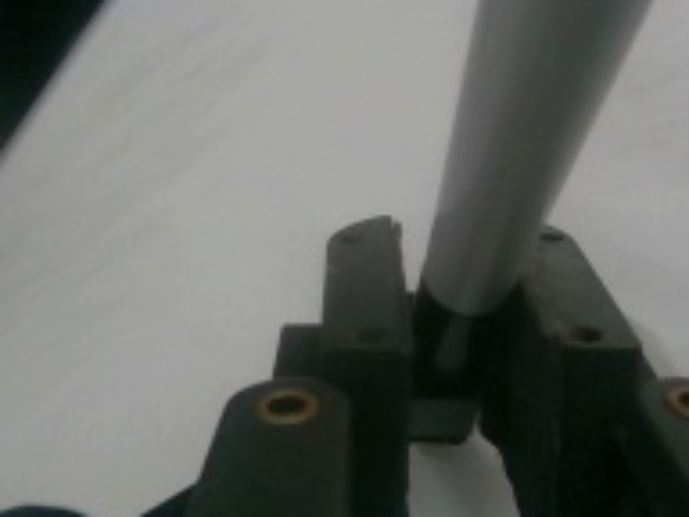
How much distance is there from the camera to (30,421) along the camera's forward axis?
0.170 meters

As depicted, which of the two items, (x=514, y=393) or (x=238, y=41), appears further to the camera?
(x=238, y=41)

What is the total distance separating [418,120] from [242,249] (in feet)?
0.142

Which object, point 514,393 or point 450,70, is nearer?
point 514,393

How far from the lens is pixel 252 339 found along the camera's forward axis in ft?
0.483

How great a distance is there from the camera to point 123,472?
151mm

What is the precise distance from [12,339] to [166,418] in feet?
0.185

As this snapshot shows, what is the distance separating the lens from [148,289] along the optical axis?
0.547ft

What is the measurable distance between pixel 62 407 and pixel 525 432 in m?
0.116

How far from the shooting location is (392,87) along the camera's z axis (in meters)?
0.153

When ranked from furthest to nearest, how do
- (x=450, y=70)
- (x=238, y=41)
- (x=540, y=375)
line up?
(x=238, y=41)
(x=450, y=70)
(x=540, y=375)

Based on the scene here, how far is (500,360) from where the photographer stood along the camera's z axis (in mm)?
89

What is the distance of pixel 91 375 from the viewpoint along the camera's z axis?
0.545 ft

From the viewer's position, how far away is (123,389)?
16.0 centimetres

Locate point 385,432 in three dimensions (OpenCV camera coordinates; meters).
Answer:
(0.004, 0.017, 0.076)

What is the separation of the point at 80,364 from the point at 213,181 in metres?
0.048

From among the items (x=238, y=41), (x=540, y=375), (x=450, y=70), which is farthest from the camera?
(x=238, y=41)

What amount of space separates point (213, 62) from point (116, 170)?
0.035m

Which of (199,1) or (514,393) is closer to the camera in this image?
(514,393)

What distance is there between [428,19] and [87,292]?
0.095 metres

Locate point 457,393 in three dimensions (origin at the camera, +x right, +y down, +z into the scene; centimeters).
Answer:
(1.4, 1.6, 9.5)

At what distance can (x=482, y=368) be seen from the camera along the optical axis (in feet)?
0.303

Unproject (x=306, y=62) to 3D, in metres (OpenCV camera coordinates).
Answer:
(-0.008, -0.042, 0.168)
